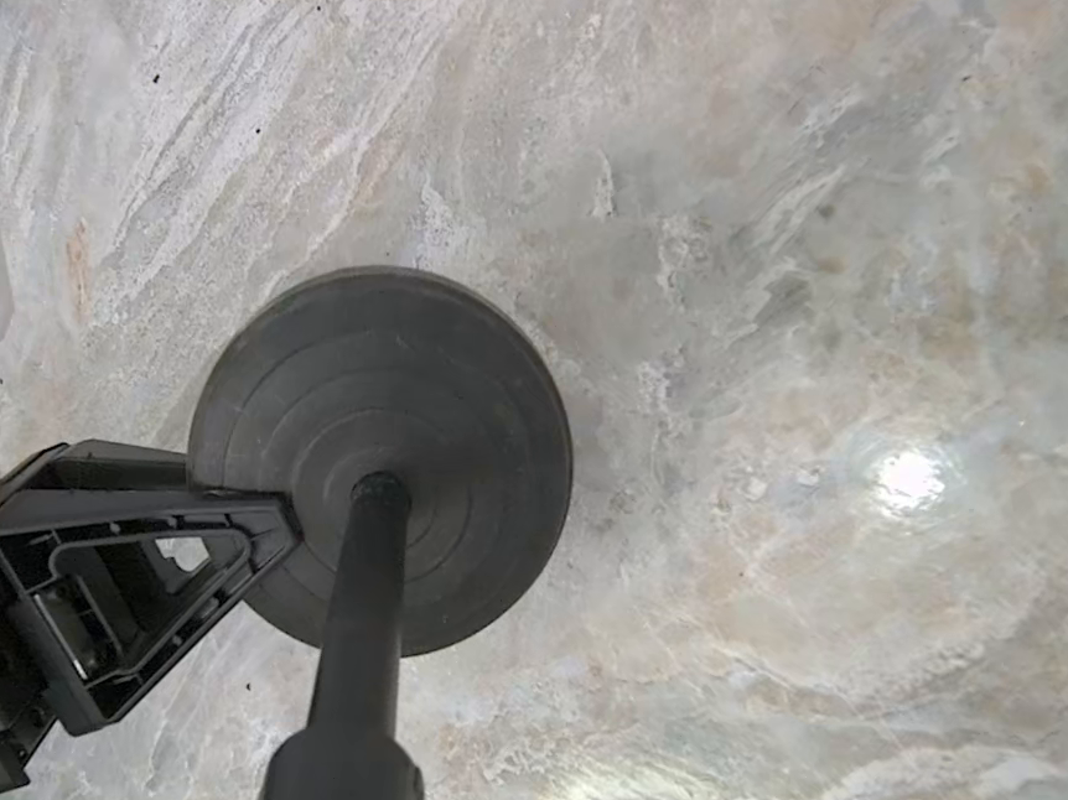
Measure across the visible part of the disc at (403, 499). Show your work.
True span ≈ 10.7 cm
Opposite edges: (307, 282), (464, 637)
Apparent span = sqrt((464 - 307)^2 + (637 - 282)^2) = 388 px
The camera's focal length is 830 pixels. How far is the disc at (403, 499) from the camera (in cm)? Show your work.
Depth = focal length * true span / apparent span = 830 * 10.7 / 388 = 22.9 cm
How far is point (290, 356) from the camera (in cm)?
22.3
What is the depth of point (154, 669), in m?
0.25
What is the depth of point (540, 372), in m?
0.23
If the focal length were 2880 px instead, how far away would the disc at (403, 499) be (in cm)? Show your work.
Depth = focal length * true span / apparent span = 2880 * 10.7 / 388 = 79.4 cm
